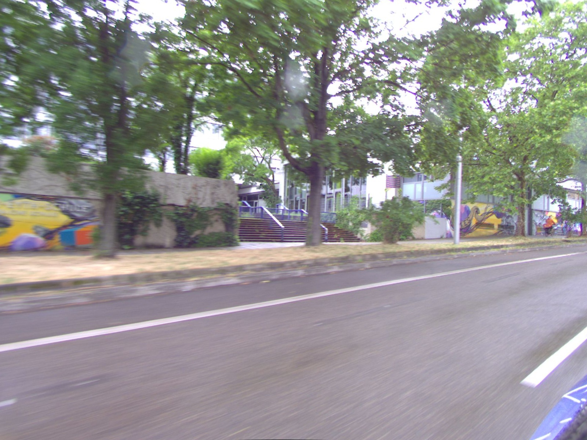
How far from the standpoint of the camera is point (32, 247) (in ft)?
47.5

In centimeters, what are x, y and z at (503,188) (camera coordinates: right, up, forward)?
(1110, 160, 1958)

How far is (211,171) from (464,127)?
13.3m

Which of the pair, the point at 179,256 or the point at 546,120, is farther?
the point at 546,120

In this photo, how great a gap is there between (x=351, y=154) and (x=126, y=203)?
10.6m

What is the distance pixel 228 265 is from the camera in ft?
28.8

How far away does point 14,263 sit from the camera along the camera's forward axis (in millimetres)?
8514

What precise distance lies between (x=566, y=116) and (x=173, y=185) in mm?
19049

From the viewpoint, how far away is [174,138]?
1949 centimetres

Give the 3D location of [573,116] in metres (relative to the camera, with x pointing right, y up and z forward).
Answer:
(13.25, 4.74, 17.60)

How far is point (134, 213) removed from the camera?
16510 mm

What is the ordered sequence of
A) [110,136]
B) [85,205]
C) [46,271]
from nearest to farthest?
1. [46,271]
2. [110,136]
3. [85,205]

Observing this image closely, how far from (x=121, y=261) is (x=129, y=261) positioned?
0.68 ft

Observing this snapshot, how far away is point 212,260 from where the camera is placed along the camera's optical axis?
9168mm

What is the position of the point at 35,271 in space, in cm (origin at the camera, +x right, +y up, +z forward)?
(-510, -98, 707)

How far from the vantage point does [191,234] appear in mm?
18055

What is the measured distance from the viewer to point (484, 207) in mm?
32154

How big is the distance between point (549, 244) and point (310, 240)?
16740mm

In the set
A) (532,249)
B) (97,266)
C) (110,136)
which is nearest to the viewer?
(97,266)

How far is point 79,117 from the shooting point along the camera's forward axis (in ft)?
24.8

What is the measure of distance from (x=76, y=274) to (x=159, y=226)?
412 inches

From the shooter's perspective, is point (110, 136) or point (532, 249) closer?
point (110, 136)

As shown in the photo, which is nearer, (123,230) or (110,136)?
(110,136)
